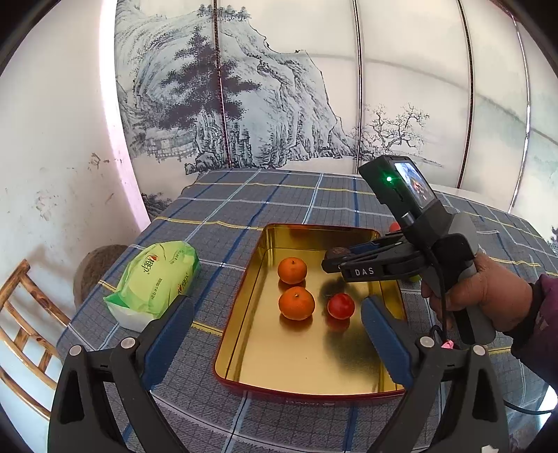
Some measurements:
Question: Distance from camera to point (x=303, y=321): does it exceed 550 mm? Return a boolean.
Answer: False

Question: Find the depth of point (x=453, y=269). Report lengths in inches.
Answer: Approx. 4.8 in

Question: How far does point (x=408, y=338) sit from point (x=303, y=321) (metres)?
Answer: Approx. 0.185 m

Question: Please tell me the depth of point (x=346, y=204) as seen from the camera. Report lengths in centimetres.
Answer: Approx. 47.5 cm

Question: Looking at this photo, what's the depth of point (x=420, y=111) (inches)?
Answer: Approx. 22.3 in

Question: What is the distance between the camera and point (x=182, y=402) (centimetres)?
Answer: Approx. 15.4 cm

